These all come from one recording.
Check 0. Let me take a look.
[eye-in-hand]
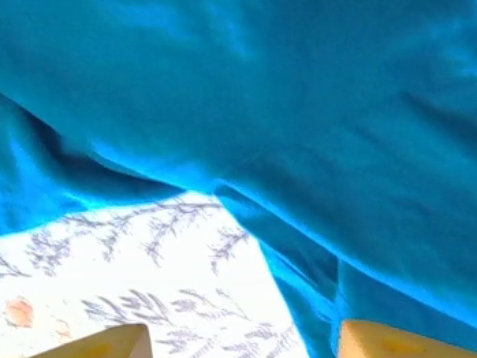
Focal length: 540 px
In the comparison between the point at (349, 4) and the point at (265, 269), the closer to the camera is the point at (349, 4).
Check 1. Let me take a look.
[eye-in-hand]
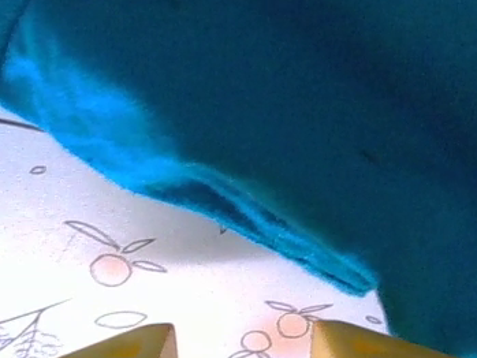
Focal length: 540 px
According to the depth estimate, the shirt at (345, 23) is 87 mm from the camera.
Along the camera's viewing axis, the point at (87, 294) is 115 mm out.
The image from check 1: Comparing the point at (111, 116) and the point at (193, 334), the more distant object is the point at (193, 334).
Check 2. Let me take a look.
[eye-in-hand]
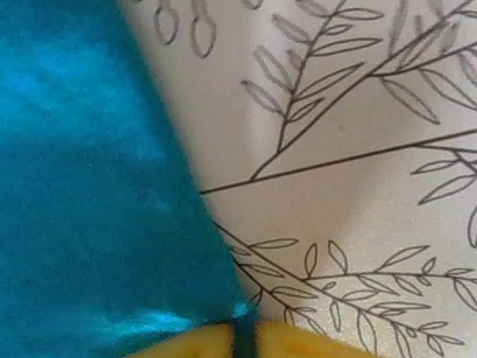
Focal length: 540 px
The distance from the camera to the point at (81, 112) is 79 mm.
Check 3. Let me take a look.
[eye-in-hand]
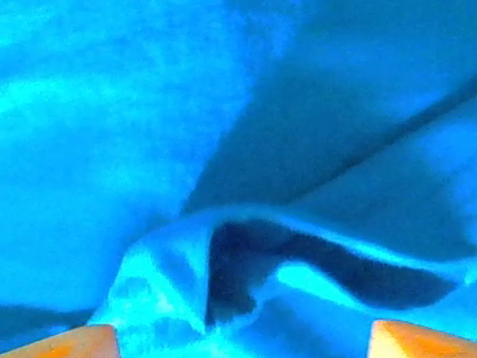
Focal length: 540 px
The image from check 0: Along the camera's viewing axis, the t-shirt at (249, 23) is 198 mm out.
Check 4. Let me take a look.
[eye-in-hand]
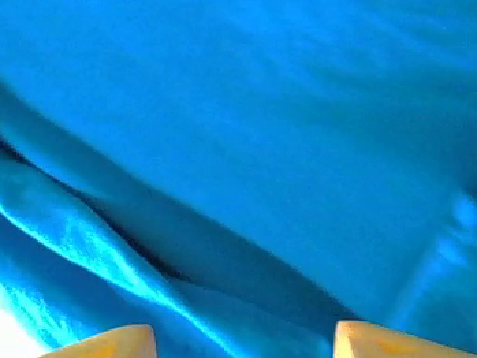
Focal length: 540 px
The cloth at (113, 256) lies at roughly 177 mm from the camera.
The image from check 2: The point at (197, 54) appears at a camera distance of 75 mm.
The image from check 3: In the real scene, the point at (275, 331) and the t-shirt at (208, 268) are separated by 33 mm, point to point.
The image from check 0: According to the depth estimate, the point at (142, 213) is 240 mm from the camera.
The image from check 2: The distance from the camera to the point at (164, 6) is 73 mm.
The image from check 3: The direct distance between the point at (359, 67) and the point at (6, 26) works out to 91 mm.
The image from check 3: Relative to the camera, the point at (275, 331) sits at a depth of 156 mm.
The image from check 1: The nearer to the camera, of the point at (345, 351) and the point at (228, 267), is the point at (345, 351).
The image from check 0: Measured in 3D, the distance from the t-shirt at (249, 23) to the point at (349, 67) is 41 mm.
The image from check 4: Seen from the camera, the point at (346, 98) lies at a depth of 155 mm.
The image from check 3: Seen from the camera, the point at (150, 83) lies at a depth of 139 mm.
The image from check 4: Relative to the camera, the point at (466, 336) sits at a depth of 148 mm.
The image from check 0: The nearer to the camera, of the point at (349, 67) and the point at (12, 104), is the point at (349, 67).
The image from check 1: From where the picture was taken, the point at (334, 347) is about 81 mm away.
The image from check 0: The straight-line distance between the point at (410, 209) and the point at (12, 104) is 167 mm.
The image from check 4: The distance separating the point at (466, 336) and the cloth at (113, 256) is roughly 109 mm.
